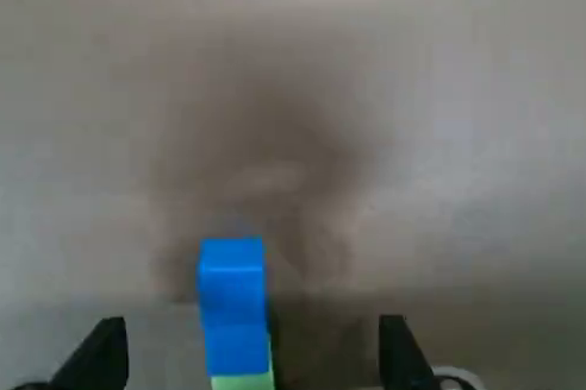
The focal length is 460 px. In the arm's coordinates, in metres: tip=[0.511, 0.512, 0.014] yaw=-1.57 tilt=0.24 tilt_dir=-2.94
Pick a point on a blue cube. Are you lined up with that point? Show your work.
Blue cube: pixel (230, 289)
Spot straight below the gripper: (257, 321)
Gap right in the image: about -0.007 m
Gap up in the image: about 0.027 m
Image right, in the arm's axes = (cos(yaw), sin(yaw)) = (cos(-1.57), sin(-1.57)) = (0.001, -1.000)
Image up, in the arm's axes = (-sin(yaw), cos(yaw)) = (1.000, 0.001)
Move = gap right * image right + gap up * image up = -0.007 * (0.001, -1.000) + 0.027 * (1.000, 0.001) = (0.027, 0.007) m
Target = tip + move = (0.511, 0.512) + (0.027, 0.007) = (0.538, 0.519) m
Distance to move = sqrt(0.027^2 + 0.007^2) = 0.028 m
Lined up (within 0.02 m)? 0.028 >= 0.02, so no
